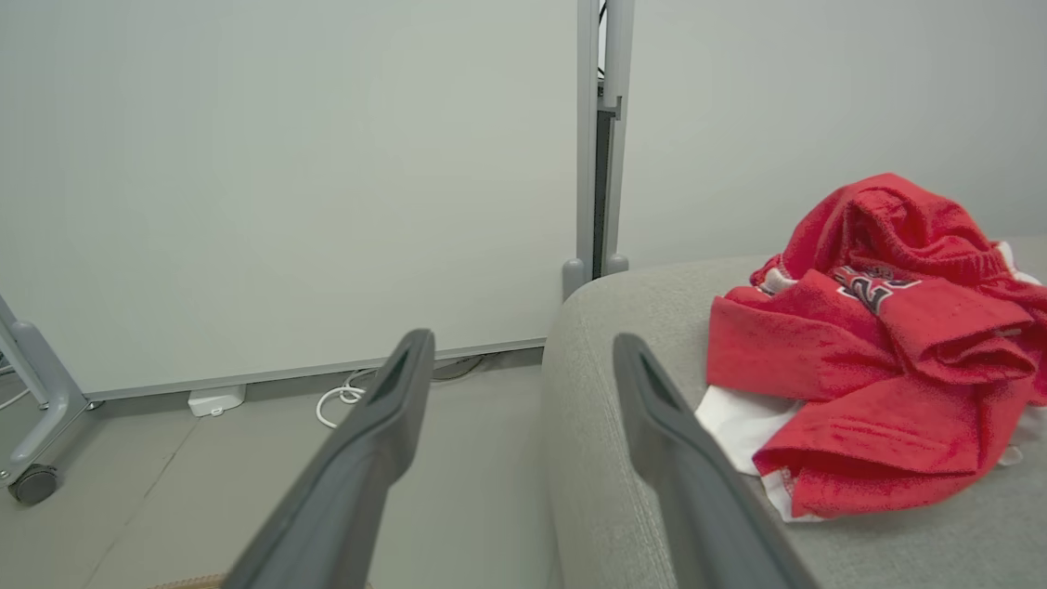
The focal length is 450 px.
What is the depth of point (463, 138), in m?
0.674
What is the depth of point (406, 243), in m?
0.747
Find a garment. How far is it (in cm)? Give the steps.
Location: (890, 326)
Edges: (763, 482), (1011, 255)
Apparent size = √((1011 - 763)² + (482 - 255)²) = 336 px
True size ≈ 18.4 cm
Distance = focal length × true size / apparent size = 450 × 18.4 / 336 = 24.6 cm
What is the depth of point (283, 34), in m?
0.574
